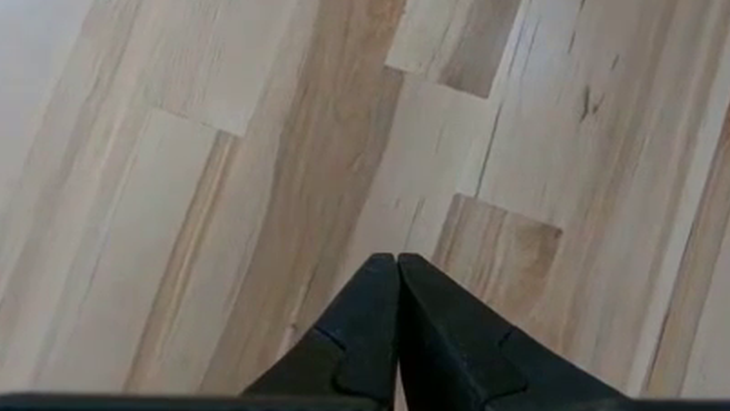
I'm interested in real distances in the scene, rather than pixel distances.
Please give distance of pixel (222, 260) from pixel (683, 230). Answer: Roughly 18.0 centimetres
Depth of pixel (502, 359) from the viewer? Answer: Roughly 6.8 centimetres
I'd like the distance from the camera to pixel (502, 93). Answer: Roughly 23.6 centimetres
Report the point-to-point distance between pixel (483, 128) and pixel (502, 359). Answer: Roughly 17.7 centimetres
What depth would a depth sensor at the camera report for pixel (683, 230)? Answer: Roughly 22.7 centimetres
distance from camera to pixel (483, 128)? Answer: Roughly 23.6 centimetres
Depth to pixel (33, 188), please. Answer: Roughly 24.7 centimetres
